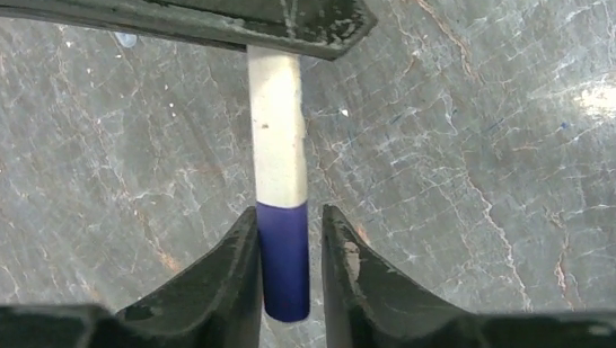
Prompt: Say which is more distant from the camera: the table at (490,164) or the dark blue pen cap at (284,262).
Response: The table lies farther out.

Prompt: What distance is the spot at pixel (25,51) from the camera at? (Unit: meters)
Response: Around 0.388 meters.

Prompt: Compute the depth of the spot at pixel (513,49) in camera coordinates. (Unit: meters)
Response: Roughly 0.274 meters from the viewpoint.

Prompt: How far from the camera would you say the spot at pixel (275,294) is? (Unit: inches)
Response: About 4.8 inches from the camera.

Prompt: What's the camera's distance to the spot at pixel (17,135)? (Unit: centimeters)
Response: The spot at pixel (17,135) sits about 41.9 centimeters away.

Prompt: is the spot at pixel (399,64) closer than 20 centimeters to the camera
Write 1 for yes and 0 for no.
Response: 0

